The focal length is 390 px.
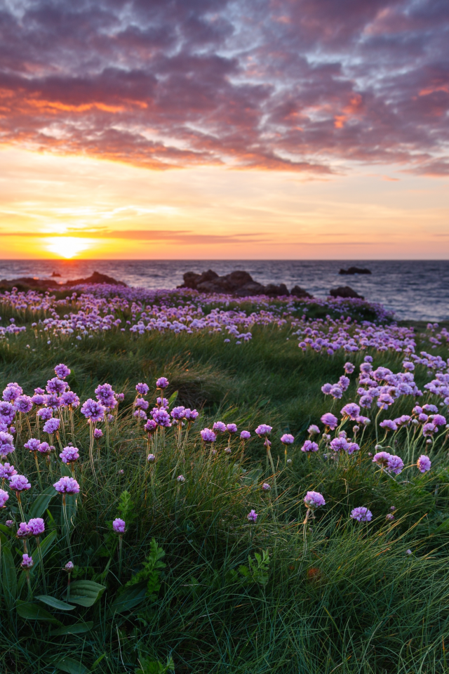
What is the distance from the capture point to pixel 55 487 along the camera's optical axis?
1699 mm

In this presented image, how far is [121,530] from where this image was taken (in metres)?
1.77

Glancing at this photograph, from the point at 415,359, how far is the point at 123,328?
17.5ft

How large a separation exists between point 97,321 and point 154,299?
27.2 feet

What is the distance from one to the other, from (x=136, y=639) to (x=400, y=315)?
2807cm

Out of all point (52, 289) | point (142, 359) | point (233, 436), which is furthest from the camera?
point (52, 289)

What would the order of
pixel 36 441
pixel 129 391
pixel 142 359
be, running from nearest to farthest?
1. pixel 36 441
2. pixel 129 391
3. pixel 142 359

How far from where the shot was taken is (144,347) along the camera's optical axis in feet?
21.2

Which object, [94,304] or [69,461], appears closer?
[69,461]

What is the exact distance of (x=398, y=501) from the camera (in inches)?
109

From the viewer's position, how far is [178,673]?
1619 mm

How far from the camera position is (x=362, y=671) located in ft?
5.42

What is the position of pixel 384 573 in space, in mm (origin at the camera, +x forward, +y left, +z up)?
(2029, -831, -1229)

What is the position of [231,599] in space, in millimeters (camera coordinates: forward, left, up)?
(1822, -34, -1225)

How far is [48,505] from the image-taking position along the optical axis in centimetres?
219

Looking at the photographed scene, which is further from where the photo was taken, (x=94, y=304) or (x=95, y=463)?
(x=94, y=304)

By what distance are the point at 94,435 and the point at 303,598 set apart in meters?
1.46

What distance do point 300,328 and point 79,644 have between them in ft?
29.2

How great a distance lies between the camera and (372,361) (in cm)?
727

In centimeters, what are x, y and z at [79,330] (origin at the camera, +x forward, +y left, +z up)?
(677, 251, 12)

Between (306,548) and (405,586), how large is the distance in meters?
0.54

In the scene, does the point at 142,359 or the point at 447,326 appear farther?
the point at 447,326

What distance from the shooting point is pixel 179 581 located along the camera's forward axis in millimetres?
1878
